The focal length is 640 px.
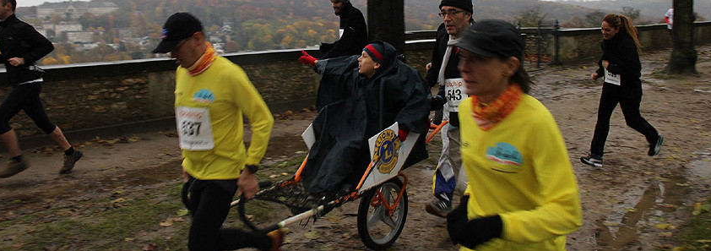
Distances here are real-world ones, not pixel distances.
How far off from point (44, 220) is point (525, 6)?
2511cm

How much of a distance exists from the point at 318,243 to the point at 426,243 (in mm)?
882

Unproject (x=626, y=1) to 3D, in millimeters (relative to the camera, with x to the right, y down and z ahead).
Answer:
(26034, -11903, 61317)

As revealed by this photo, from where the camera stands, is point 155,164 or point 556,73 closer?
point 155,164

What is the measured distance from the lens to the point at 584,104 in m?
11.3

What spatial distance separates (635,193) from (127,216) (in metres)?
4.95

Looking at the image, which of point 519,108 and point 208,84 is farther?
point 208,84

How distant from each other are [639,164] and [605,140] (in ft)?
1.63

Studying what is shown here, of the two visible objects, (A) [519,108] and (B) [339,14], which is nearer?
(A) [519,108]

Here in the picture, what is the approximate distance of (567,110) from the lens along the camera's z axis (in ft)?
35.5

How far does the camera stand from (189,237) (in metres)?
3.78

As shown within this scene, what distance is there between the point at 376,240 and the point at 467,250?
247cm

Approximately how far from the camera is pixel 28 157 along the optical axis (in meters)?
7.88

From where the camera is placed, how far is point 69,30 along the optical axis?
32.7 feet

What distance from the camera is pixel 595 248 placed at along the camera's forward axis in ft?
16.8

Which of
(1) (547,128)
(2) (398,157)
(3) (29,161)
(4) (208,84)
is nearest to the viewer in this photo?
(1) (547,128)

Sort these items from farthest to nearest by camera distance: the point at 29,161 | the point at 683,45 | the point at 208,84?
the point at 683,45 > the point at 29,161 > the point at 208,84

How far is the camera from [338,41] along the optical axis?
7919 mm

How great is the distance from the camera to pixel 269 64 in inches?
416

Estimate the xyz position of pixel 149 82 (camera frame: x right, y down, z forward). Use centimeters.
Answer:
(-299, -62, 927)

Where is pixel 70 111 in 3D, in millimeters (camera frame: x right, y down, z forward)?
(-3814, -181, 8568)

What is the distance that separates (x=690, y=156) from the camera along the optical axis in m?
7.86

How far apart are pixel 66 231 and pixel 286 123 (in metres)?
5.05
